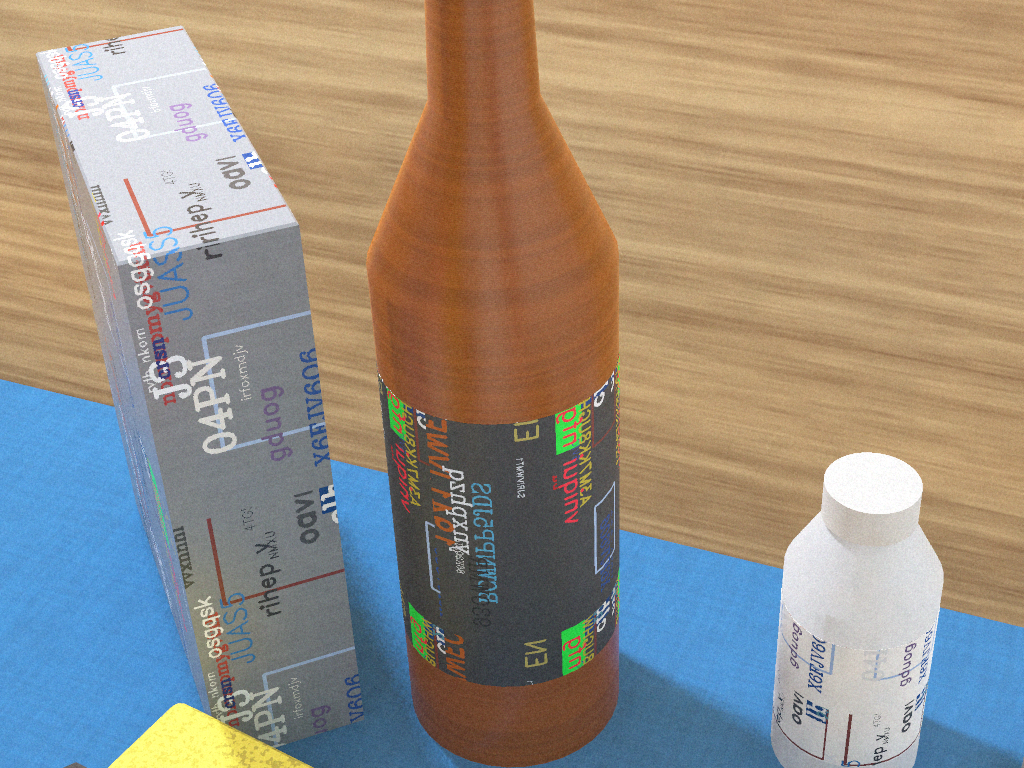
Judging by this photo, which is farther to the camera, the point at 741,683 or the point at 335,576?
the point at 741,683

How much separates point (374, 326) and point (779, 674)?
0.601 feet

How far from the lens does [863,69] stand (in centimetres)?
65.7

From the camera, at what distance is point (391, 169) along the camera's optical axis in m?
0.78

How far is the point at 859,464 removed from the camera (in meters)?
0.52

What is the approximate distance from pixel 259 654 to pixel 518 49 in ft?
0.76

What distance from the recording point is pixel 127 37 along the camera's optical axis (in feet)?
1.92

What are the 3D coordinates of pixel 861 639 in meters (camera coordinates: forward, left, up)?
(0.516, -0.109, -0.080)

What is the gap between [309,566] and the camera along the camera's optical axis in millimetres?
545

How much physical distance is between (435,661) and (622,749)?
0.08 metres

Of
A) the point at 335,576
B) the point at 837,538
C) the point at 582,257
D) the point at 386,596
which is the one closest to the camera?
the point at 582,257

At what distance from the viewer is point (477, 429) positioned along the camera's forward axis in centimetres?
48.8

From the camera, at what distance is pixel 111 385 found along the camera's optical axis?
0.65 m

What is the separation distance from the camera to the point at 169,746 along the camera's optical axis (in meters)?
0.54

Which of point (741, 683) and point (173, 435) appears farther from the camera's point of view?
point (741, 683)

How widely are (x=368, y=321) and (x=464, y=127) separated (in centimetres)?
39.1

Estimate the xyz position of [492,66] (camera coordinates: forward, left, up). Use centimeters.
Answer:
(44.5, 0.5, 8.6)
